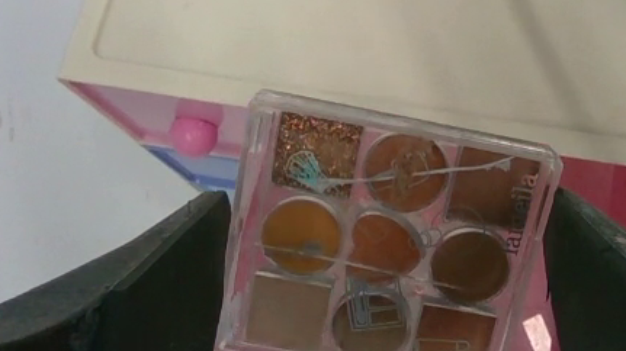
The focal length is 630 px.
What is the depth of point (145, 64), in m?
0.22
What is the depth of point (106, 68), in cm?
21.9
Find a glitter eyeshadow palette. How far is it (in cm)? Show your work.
Location: (392, 205)
Edges: (233, 221), (526, 275)
Span in pixels = sqrt((526 - 233)^2 + (275 - 221)^2) = 298 px
True span ≈ 6.7 cm
Distance = focal length * true span / span in pixels = 630 * 6.7 / 298 = 14.2 cm
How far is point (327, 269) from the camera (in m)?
0.14
